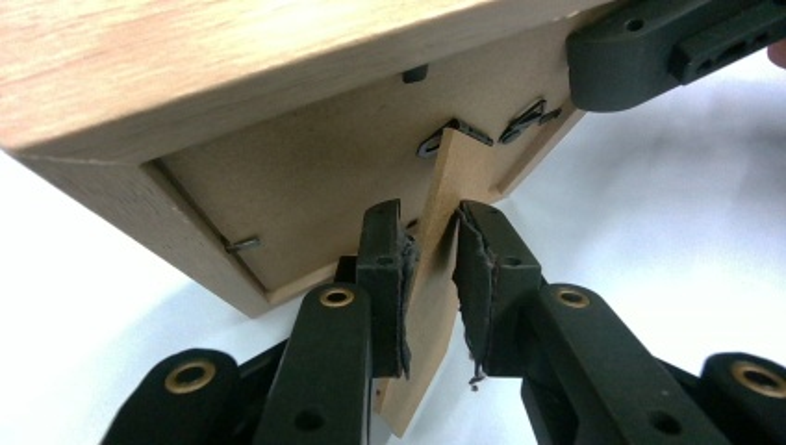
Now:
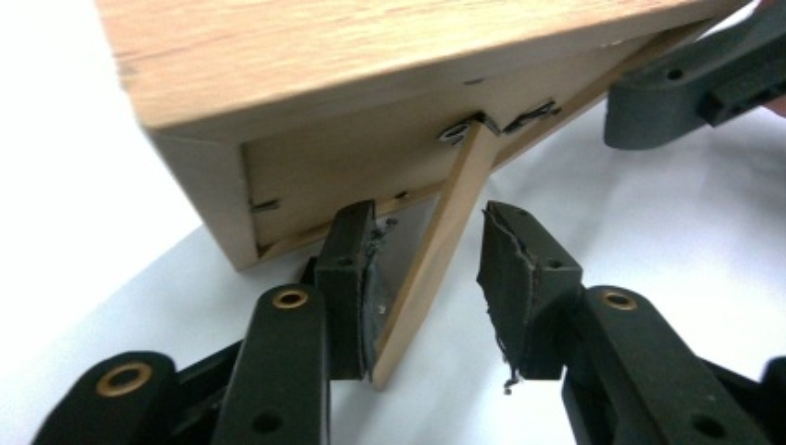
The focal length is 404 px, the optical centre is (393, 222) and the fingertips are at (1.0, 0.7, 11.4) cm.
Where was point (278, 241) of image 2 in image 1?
[286, 283]
